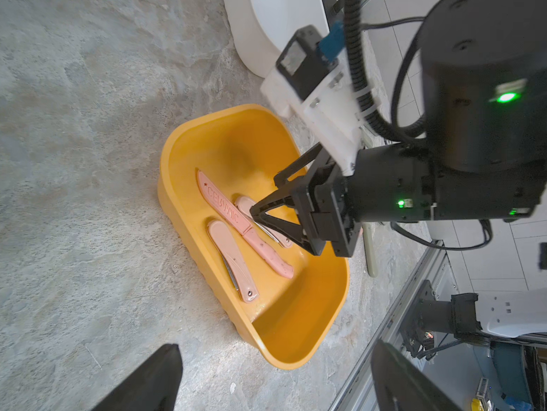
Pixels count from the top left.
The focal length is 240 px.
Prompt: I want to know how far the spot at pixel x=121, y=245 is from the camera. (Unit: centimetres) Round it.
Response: roughly 21 cm

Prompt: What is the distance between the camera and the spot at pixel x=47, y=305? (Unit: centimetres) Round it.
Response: roughly 17 cm

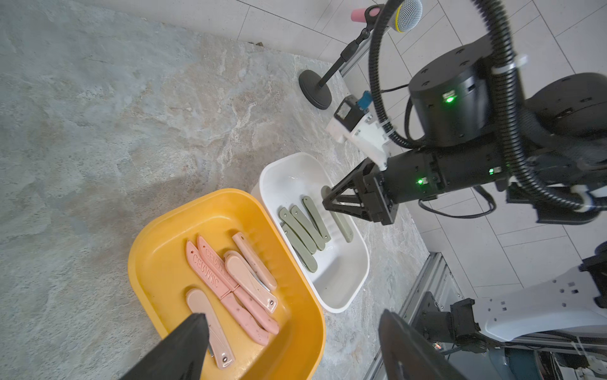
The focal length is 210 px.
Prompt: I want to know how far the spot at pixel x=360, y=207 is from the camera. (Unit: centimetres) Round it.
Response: roughly 28 cm

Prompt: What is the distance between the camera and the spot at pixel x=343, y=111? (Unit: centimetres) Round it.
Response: roughly 25 cm

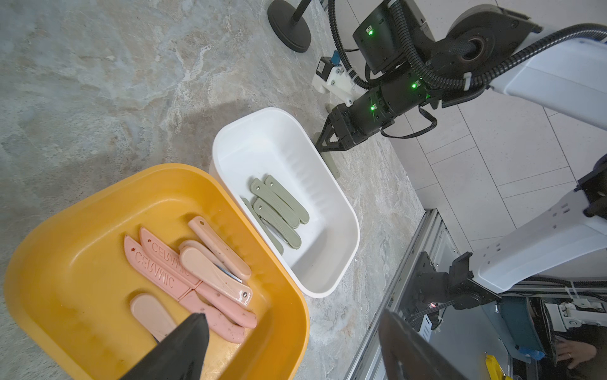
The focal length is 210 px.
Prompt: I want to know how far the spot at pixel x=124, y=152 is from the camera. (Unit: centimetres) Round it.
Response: roughly 24 cm

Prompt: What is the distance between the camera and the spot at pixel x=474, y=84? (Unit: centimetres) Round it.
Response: roughly 23 cm

